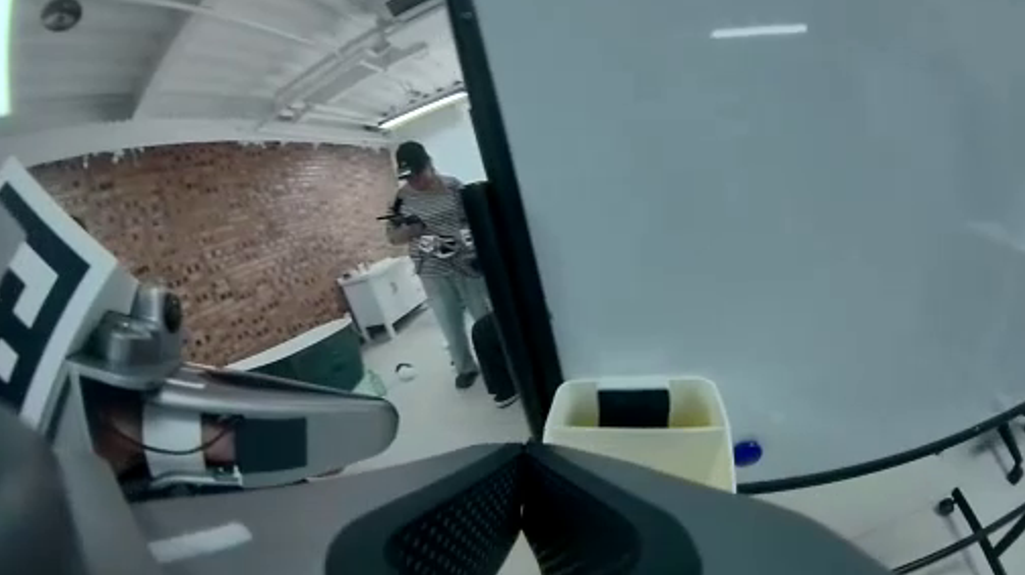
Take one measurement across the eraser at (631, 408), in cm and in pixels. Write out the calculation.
Physical span ≈ 5.5 cm
Edges: (600, 408), (670, 408)
Span in the image = 670 - 600 = 70 px
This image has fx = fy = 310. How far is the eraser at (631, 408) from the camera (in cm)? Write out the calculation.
Depth = focal length * physical span / span in the image = 310 * 5.5 / 70 = 24.4 cm
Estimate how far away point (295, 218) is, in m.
2.58
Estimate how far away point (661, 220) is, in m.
0.18
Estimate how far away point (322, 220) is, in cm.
286.8
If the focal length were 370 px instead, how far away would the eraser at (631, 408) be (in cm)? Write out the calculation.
Depth = focal length * physical span / span in the image = 370 * 5.5 / 70 = 29.1 cm
